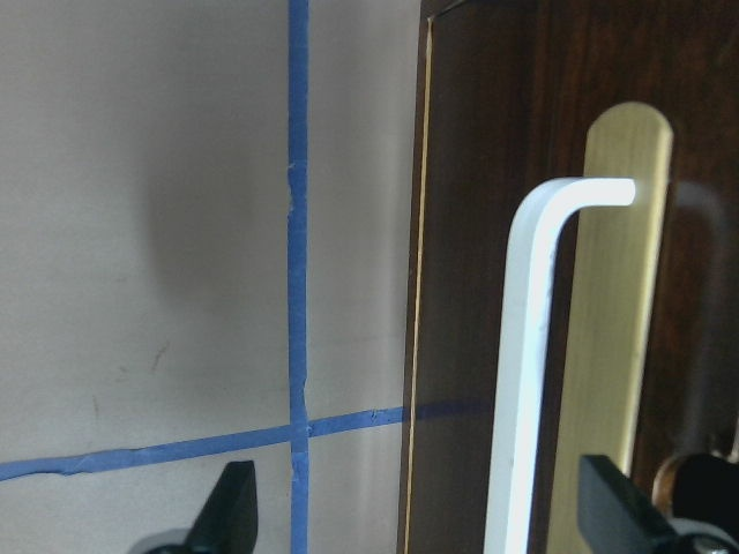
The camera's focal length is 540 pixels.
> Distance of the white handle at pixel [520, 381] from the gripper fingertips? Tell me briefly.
Roughly 42 millimetres.
